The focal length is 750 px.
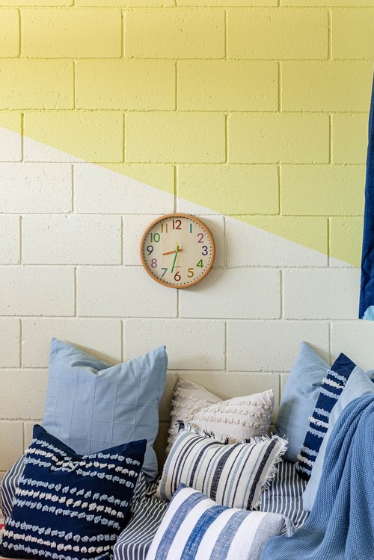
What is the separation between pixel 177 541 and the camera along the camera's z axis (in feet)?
6.79

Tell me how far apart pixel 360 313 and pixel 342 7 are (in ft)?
3.78

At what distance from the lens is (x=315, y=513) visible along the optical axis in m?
2.08

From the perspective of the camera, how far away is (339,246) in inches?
111

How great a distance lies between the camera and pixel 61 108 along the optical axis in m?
2.82

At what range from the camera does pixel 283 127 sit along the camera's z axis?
2.80m

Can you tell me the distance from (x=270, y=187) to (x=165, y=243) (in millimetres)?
449

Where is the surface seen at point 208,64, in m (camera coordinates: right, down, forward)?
(0.08, -0.82, 2.79)

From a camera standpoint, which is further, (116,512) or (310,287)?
(310,287)

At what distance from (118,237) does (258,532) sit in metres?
1.28

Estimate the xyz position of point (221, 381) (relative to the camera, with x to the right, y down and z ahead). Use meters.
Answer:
(0.13, 0.39, 2.87)

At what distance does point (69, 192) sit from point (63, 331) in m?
0.54

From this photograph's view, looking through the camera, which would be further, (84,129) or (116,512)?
(84,129)

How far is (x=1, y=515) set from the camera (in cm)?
277

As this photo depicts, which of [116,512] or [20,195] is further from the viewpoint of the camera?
[20,195]

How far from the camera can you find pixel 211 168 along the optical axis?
111 inches

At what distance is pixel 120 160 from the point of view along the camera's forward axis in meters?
2.82

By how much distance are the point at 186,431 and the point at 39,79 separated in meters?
1.42

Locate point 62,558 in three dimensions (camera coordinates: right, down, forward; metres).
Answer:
(-0.38, 0.86, 2.32)

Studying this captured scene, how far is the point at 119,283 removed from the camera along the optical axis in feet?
9.35

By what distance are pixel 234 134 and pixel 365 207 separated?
580 mm
